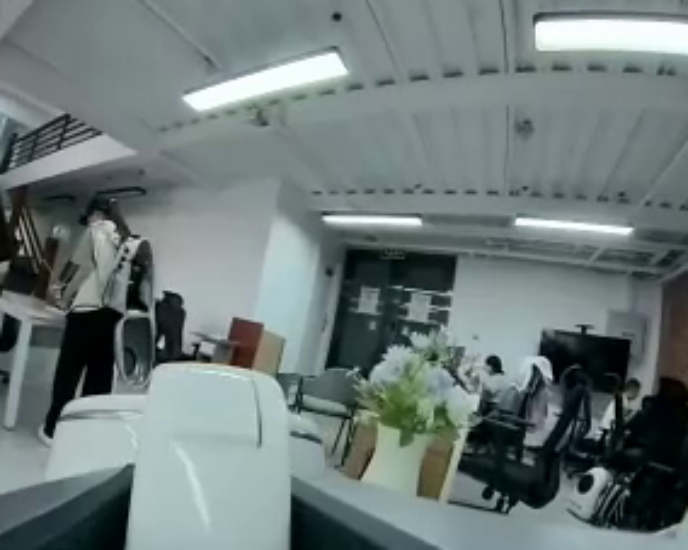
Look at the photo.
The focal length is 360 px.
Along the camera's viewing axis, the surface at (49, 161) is 432.2 centimeters out.
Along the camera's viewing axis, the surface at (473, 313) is 516.8 centimeters out.
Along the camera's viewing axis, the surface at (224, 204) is 450.7 centimeters out.
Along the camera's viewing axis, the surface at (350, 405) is 291.5 centimeters out.
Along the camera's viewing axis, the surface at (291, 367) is 486.2 centimeters out.
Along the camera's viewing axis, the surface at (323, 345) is 548.3 centimeters out.
